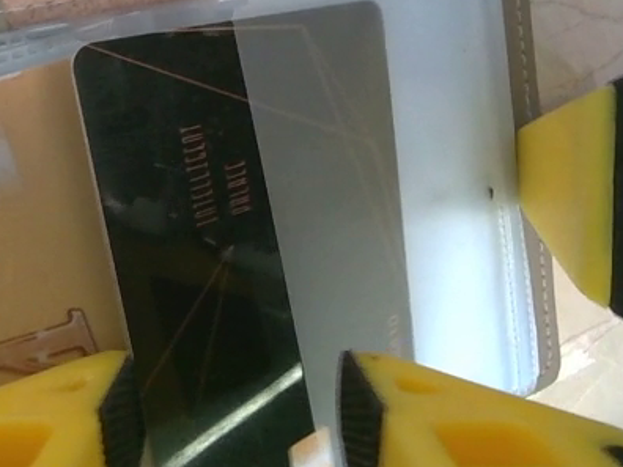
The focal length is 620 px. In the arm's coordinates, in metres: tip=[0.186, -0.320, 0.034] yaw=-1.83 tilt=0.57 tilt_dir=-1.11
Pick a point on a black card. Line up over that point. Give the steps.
Black card: pixel (192, 291)
Going straight down, the gripper lands at: (226, 369)
Error right in the image ≈ -0.006 m
Error up in the image ≈ 0.014 m
Image right, in the arm's axes = (cos(yaw), sin(yaw)) = (cos(-1.83), sin(-1.83)) = (-0.256, -0.967)
Image up, in the arm's axes = (-sin(yaw), cos(yaw)) = (0.967, -0.256)
Move = error right × image right + error up × image up = -0.006 × (-0.256, -0.967) + 0.014 × (0.967, -0.256) = (0.015, 0.002) m
New position = tip + move = (0.186, -0.320) + (0.015, 0.002) = (0.201, -0.318) m
Length of the move = √(0.015² + 0.002²) = 0.015 m
Lined up already (within 0.02 m)? 0.015 < 0.02, so yes
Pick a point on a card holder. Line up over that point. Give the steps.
Card holder: pixel (444, 71)
Going straight down, the gripper lands at: (226, 369)
Error right in the image ≈ 0.045 m
Error up in the image ≈ 0.047 m
Image right, in the arm's axes = (cos(yaw), sin(yaw)) = (cos(-1.83), sin(-1.83)) = (-0.256, -0.967)
Image up, in the arm's axes = (-sin(yaw), cos(yaw)) = (0.967, -0.256)
Move = error right × image right + error up × image up = 0.045 × (-0.256, -0.967) + 0.047 × (0.967, -0.256) = (0.034, -0.056) m
New position = tip + move = (0.186, -0.320) + (0.034, -0.056) = (0.220, -0.376) m
Length of the move = √(0.034² + (-0.056)²) = 0.066 m
Lined up already (within 0.02 m)? 0.066 ≥ 0.02, so no
